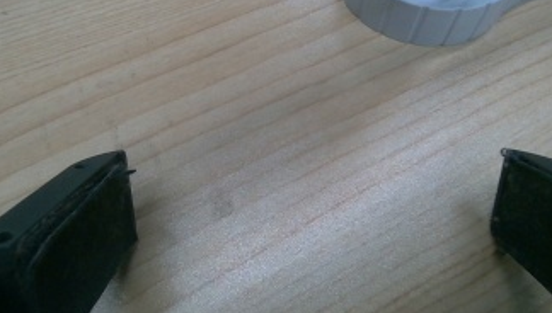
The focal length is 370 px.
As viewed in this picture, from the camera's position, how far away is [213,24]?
0.409ft

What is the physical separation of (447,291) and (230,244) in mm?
53

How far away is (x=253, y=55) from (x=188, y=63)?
0.069ft

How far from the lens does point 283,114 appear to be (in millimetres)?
110

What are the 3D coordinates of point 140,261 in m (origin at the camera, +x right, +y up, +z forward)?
(-0.034, -0.026, 0.092)

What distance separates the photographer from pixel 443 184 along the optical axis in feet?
0.330

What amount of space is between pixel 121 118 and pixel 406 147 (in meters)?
0.083

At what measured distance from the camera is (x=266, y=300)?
3.49 inches

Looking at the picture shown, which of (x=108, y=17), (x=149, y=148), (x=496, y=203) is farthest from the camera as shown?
(x=108, y=17)

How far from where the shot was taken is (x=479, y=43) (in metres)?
0.121

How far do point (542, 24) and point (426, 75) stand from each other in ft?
0.160

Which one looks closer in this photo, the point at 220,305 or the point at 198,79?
the point at 220,305

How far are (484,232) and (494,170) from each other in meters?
0.018

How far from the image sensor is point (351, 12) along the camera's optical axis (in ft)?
0.416

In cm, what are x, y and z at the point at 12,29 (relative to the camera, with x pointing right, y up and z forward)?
(-9.0, 4.4, 12.4)

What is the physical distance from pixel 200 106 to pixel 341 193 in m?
0.049

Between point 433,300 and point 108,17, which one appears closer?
point 433,300

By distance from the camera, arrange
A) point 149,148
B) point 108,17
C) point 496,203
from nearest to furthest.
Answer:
point 496,203
point 149,148
point 108,17

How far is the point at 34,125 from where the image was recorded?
0.108m

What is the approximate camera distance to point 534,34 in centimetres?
12.3

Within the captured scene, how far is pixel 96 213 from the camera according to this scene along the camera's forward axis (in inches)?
2.76

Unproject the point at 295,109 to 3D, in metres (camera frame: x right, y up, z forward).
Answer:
(0.006, 0.014, 0.110)

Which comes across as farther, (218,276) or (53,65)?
(53,65)
